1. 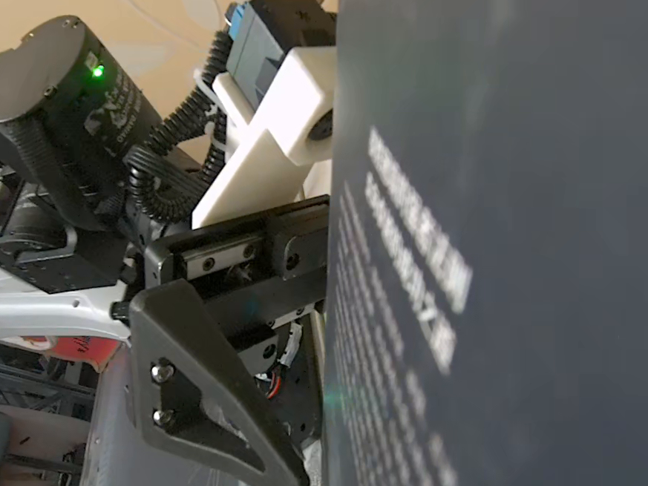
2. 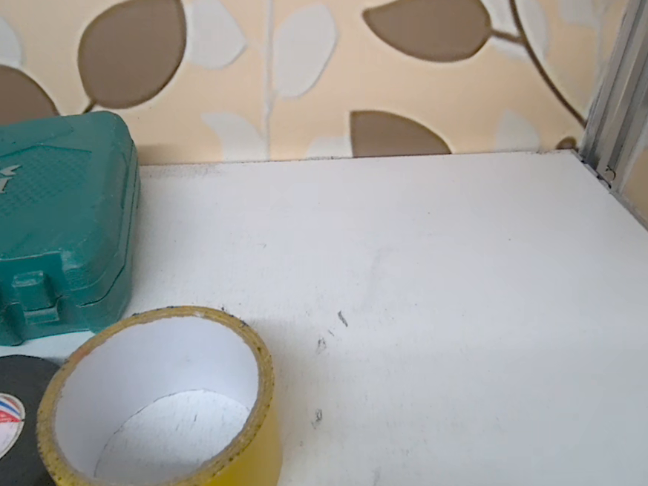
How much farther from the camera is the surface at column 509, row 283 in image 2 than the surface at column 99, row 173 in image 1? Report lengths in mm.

93 millimeters.

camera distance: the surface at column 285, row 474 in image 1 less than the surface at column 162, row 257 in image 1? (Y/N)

Y.

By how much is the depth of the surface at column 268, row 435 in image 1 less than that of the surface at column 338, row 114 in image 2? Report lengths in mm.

302 millimeters.

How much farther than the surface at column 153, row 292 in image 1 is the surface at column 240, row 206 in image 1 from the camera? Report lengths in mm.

31 millimeters.

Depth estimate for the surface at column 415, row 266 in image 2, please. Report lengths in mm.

350 millimeters.

